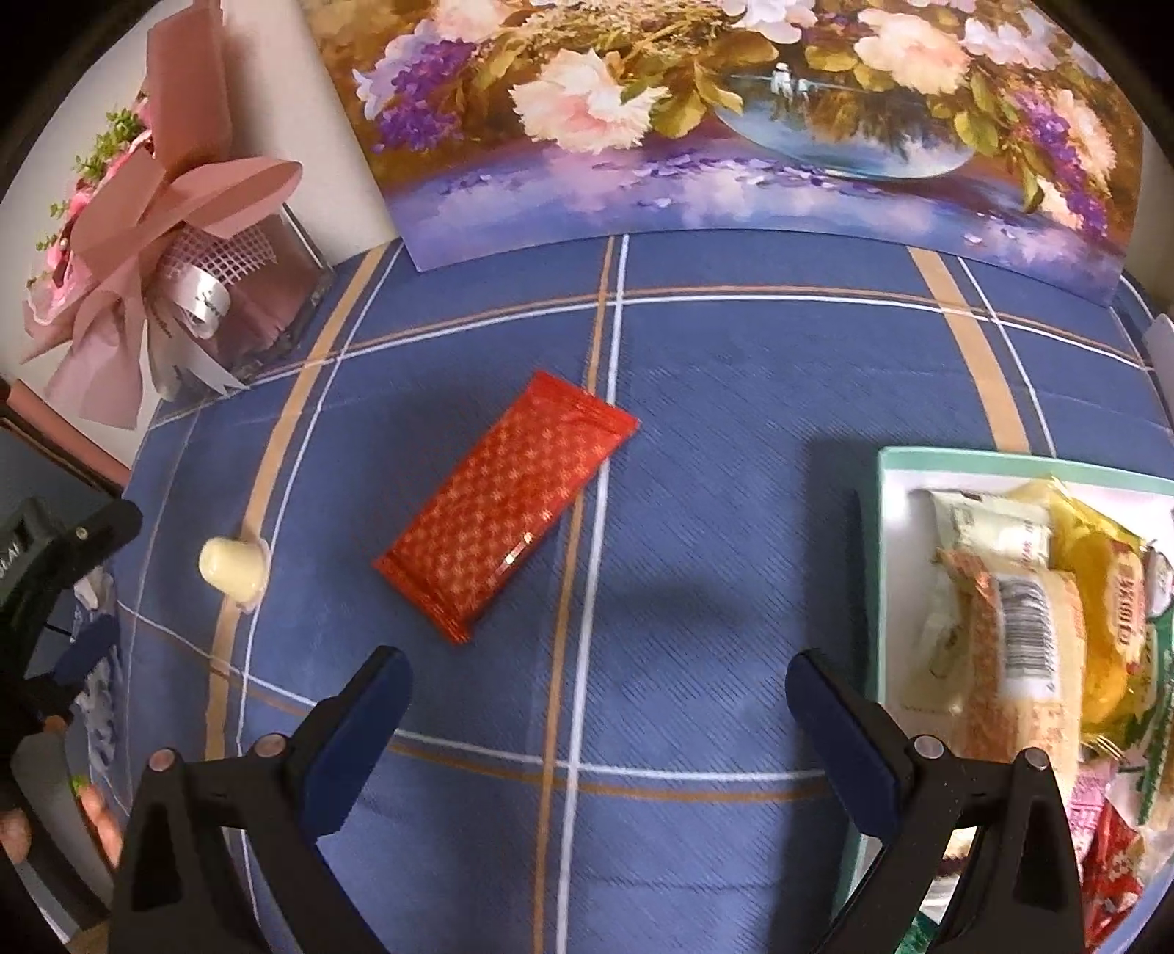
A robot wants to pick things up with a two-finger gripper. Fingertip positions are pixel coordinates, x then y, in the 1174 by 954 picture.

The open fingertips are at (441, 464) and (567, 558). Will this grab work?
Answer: Yes

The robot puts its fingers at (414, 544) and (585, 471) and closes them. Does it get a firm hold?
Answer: No

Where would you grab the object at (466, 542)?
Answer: [[450, 460], [566, 547]]

